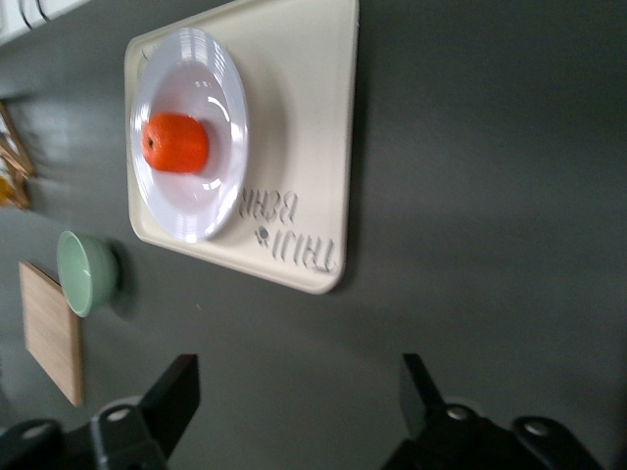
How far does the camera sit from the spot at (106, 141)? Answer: Around 60.9 cm
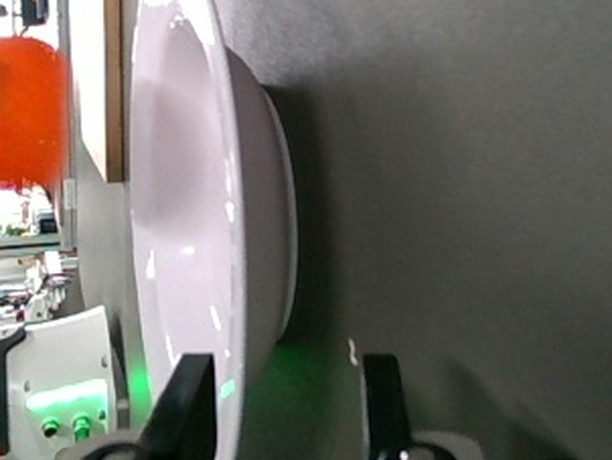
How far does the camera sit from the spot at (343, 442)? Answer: Around 24.5 cm
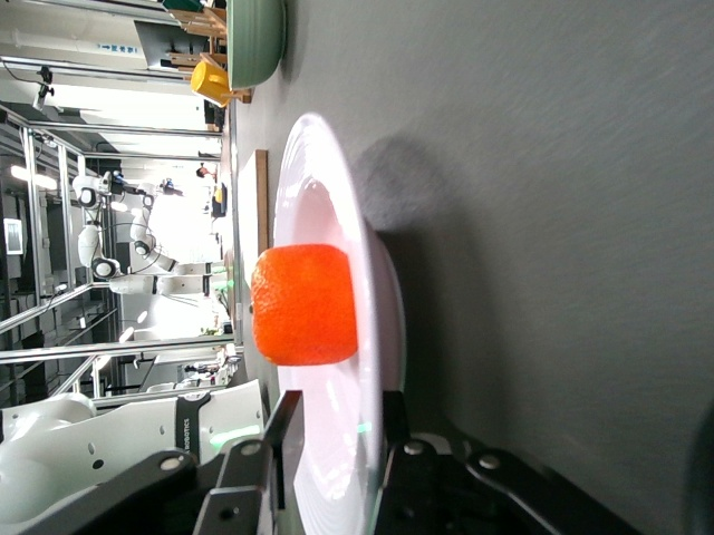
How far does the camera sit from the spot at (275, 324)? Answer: Around 17.9 cm
